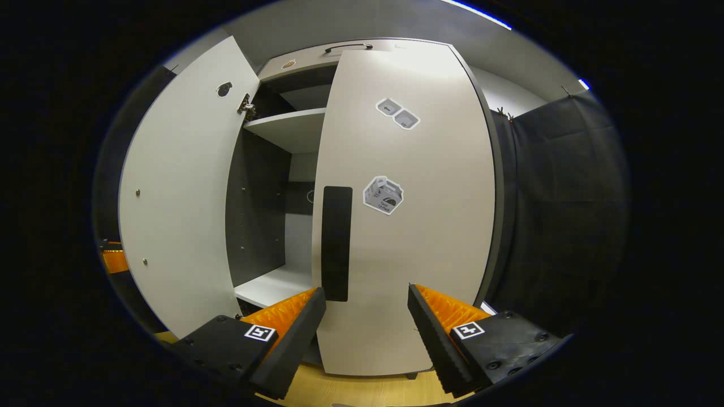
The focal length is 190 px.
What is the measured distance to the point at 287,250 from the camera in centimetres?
59.3

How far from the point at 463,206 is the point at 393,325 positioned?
0.207 metres

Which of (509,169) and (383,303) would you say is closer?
(383,303)

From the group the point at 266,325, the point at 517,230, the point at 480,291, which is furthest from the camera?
the point at 517,230

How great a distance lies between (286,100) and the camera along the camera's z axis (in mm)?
437

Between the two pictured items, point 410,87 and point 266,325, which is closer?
point 266,325

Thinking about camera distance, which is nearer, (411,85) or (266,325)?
(266,325)

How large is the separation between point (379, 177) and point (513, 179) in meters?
0.960

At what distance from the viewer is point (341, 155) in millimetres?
204

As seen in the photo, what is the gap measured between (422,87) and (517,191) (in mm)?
910

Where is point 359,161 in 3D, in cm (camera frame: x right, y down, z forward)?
(-0.5, -6.1, 20.4)

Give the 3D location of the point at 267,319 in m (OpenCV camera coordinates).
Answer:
(-0.061, 0.080, 0.081)

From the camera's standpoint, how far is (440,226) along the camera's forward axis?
0.655ft

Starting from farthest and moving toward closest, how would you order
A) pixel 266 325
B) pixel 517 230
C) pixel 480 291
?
pixel 517 230
pixel 480 291
pixel 266 325

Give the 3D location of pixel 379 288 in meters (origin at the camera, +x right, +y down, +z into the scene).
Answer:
(0.020, 0.114, 0.203)

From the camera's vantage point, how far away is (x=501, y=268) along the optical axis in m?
0.730

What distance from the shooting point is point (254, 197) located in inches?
16.19

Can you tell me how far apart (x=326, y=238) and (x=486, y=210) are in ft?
0.673

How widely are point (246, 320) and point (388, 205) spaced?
0.186 m

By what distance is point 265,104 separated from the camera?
36.1cm

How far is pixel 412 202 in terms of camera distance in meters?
0.201

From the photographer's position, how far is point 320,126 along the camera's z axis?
357mm

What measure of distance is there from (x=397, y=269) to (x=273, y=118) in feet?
1.292
